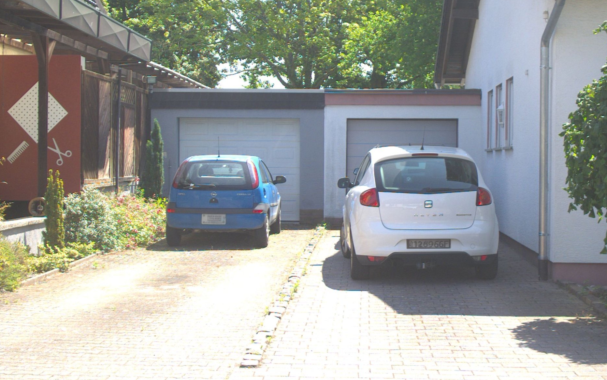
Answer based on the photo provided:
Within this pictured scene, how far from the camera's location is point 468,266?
1268 cm

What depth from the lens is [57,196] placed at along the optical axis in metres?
14.8

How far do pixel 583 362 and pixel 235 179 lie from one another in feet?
31.8

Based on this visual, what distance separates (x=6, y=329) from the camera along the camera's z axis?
9781mm

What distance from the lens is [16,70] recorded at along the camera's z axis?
57.1ft

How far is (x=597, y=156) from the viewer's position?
10031 mm

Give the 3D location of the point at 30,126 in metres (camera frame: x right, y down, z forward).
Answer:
(-4.26, -0.98, 17.41)

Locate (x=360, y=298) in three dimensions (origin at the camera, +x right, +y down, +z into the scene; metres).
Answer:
(0.61, 1.15, 11.97)

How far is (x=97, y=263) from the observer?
600 inches

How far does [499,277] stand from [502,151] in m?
6.91

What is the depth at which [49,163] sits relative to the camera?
1583 cm

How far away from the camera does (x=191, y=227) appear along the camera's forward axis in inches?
685

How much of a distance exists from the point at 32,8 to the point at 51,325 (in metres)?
4.92

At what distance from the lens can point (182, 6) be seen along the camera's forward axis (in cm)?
4729

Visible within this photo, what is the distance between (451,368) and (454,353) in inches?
18.9

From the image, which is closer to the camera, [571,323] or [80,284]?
[571,323]

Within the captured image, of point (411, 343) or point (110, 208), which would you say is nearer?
point (411, 343)

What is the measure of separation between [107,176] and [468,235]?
25.4 ft

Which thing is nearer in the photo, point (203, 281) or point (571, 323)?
point (571, 323)

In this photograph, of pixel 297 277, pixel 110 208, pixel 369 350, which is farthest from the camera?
pixel 110 208

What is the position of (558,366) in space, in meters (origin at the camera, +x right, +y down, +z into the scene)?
(1.93, 1.32, 8.44)

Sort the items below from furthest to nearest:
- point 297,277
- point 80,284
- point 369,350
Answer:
1. point 297,277
2. point 80,284
3. point 369,350

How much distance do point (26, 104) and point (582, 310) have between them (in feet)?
32.5
